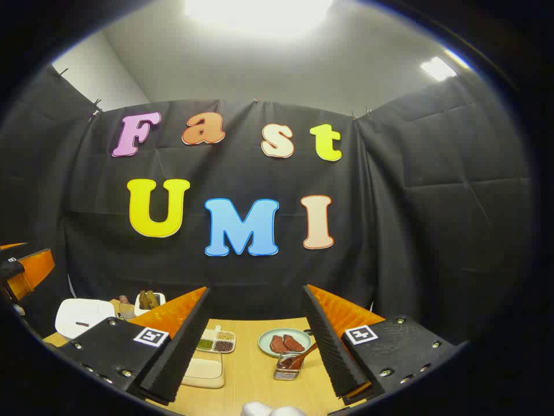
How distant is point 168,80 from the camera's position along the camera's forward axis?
1.405 m

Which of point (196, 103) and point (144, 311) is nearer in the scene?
point (144, 311)

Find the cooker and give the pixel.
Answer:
[84, 316]

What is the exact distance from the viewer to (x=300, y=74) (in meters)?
1.153

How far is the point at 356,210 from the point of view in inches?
39.03

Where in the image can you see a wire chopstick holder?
[287,367]

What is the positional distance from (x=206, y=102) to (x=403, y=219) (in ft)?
4.274

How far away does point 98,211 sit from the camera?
640mm

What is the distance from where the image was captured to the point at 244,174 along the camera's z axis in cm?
89.0

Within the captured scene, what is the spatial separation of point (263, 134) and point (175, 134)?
18.88 inches

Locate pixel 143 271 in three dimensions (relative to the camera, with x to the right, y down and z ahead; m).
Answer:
(-0.644, 0.353, 0.694)

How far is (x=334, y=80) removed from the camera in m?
1.144

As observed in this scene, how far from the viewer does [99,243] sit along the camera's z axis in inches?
24.59

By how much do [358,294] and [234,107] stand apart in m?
1.377

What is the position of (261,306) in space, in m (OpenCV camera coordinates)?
(-0.064, 0.563, 0.823)

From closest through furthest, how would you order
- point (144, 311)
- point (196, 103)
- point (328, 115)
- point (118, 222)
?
point (144, 311)
point (118, 222)
point (196, 103)
point (328, 115)

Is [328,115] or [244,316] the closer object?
[244,316]

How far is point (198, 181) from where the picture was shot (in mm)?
823

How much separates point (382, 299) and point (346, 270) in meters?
0.286

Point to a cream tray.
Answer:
(204, 370)
